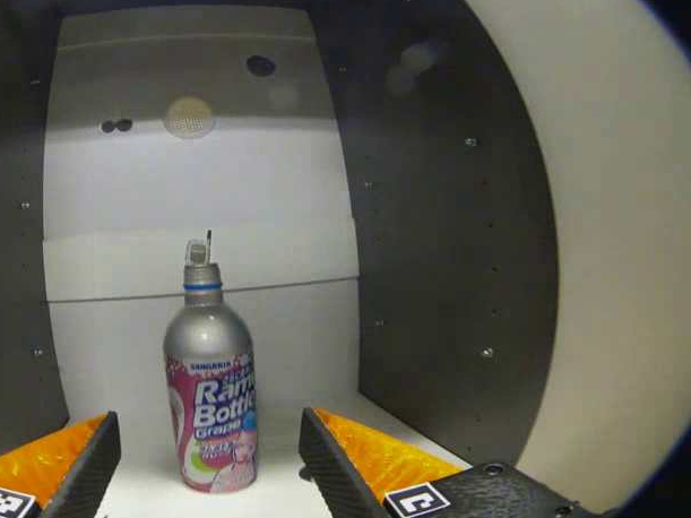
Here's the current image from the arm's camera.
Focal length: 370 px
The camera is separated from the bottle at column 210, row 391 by 19.3 centimeters.
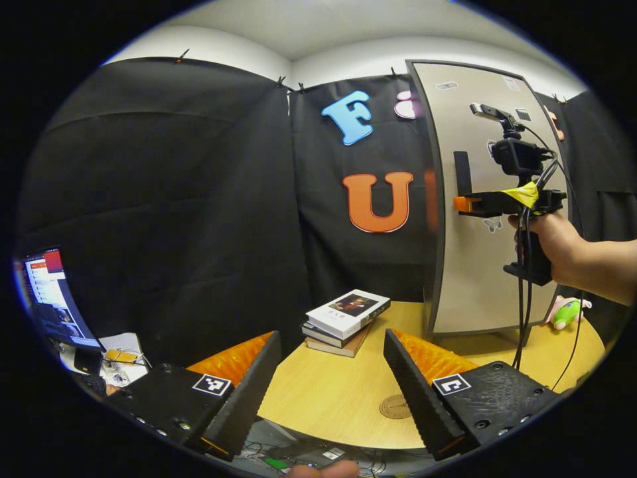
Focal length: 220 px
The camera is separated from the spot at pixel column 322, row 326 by 56.4 centimeters.
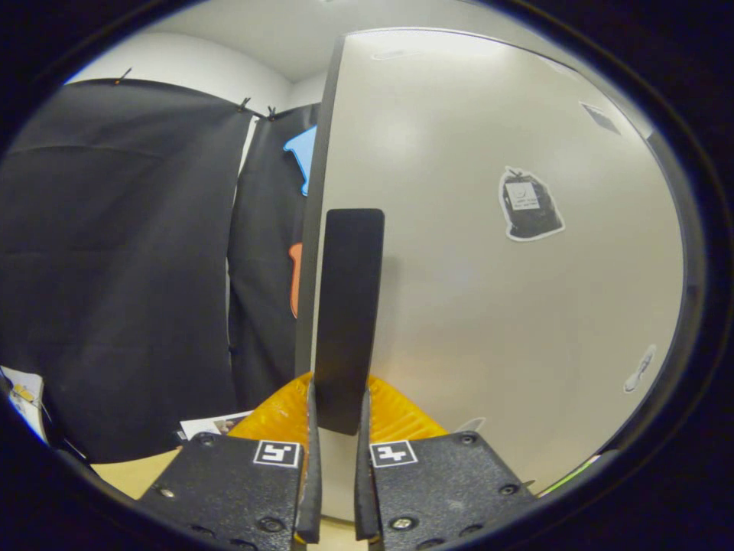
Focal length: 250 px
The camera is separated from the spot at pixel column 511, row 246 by 13.0 centimeters.
